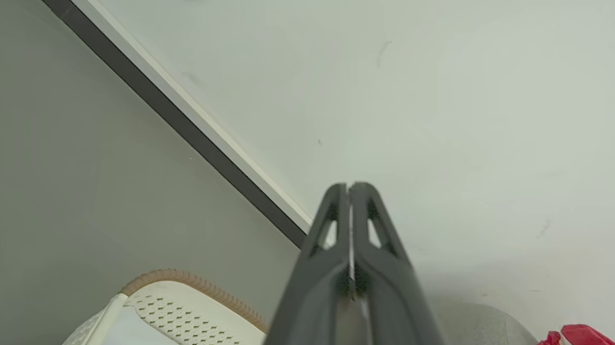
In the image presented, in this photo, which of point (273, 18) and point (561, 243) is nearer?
point (273, 18)

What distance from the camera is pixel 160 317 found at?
489 mm

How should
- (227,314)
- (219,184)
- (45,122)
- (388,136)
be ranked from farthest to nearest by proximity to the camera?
(219,184) → (388,136) → (45,122) → (227,314)

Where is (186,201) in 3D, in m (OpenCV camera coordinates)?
(-0.198, 0.047, 0.687)

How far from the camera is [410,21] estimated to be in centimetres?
53.1

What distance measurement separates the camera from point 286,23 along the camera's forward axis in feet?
1.88

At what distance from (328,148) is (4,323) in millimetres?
474

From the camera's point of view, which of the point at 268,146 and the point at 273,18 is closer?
the point at 273,18

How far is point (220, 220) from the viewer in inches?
28.47

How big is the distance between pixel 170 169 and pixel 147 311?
0.27 meters

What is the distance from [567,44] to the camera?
501mm

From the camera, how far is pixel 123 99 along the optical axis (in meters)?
0.67

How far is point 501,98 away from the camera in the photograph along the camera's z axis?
0.57m

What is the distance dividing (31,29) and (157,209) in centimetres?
31.5

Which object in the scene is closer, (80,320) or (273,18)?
(80,320)

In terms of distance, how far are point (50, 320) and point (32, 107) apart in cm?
27.7

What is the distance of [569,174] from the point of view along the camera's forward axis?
61.6cm

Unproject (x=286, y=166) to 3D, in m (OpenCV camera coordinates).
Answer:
(-0.036, -0.011, 0.735)

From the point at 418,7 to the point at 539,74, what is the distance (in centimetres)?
19.6

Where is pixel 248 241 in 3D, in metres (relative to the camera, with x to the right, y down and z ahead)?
(-0.106, 0.127, 0.754)

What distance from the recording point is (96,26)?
2.081 feet

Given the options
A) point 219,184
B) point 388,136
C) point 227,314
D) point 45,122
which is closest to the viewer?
point 227,314

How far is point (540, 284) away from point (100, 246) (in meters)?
0.78
